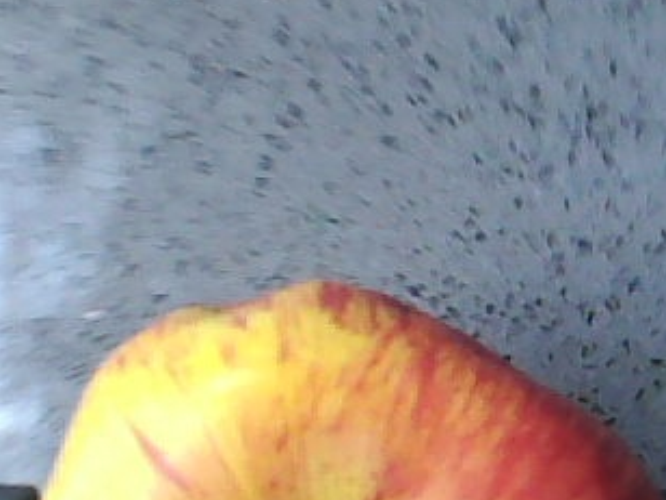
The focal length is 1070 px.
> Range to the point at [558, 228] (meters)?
0.19 meters
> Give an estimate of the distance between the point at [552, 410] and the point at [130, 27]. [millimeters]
138 millimeters
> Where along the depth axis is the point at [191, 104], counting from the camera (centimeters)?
21 centimeters
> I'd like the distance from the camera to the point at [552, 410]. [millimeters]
98 millimeters
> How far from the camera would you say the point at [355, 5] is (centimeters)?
20 centimeters
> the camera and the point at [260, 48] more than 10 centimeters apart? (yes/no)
yes
